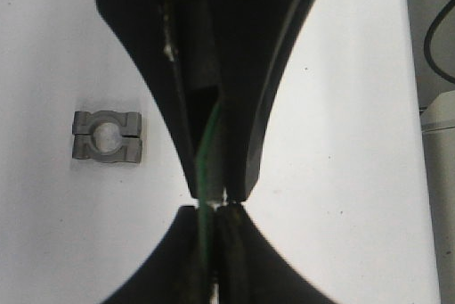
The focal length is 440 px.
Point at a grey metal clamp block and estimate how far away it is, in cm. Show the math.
Position in the image: (85, 122)
Opposite edges: (75, 136), (139, 136)
Apparent span = 139 − 75 = 64 px
True span ≈ 4.9 cm
Distance = focal length × true span ÷ apparent span = 440 × 4.9 ÷ 64 = 33.7 cm
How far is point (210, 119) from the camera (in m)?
0.124
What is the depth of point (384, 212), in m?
0.320
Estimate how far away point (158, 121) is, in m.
0.346
